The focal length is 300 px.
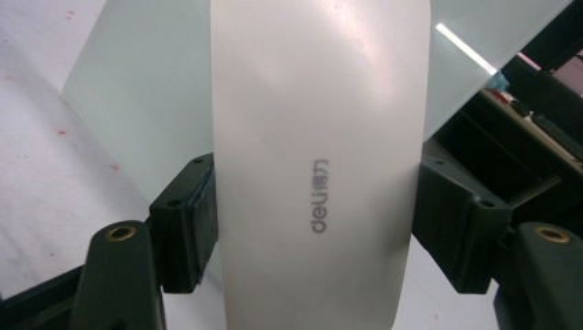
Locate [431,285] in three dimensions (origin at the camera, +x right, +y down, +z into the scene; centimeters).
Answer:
(14.2, 12.3, 30.2)

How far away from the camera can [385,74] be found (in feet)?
0.272

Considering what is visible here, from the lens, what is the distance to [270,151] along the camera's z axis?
85 mm

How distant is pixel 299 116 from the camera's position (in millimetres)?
84

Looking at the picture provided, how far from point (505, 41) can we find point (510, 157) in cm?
146.4

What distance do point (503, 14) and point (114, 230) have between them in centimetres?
16.9

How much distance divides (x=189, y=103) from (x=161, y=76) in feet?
0.091

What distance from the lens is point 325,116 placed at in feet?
0.275

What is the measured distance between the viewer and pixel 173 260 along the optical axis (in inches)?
2.76

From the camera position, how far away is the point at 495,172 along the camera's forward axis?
1368mm

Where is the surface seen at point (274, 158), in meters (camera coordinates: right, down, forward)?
(-0.005, -0.002, 0.086)

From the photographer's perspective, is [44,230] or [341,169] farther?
[44,230]

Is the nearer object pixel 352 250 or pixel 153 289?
pixel 153 289

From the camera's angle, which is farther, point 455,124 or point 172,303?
point 455,124

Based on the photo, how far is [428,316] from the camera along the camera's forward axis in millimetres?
272

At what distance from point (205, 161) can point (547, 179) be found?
159.1 centimetres

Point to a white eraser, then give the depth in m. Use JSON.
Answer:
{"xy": [316, 165], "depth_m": 0.086}

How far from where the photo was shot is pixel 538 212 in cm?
131.9
